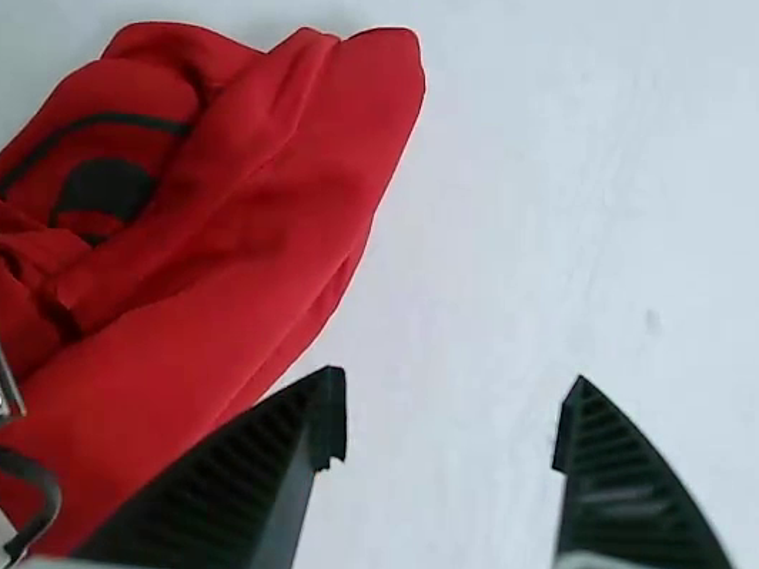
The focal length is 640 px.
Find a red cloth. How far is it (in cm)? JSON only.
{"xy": [146, 325], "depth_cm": 20.8}
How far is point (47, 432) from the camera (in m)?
0.199
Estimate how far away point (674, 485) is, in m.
0.097
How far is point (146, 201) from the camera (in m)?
0.236
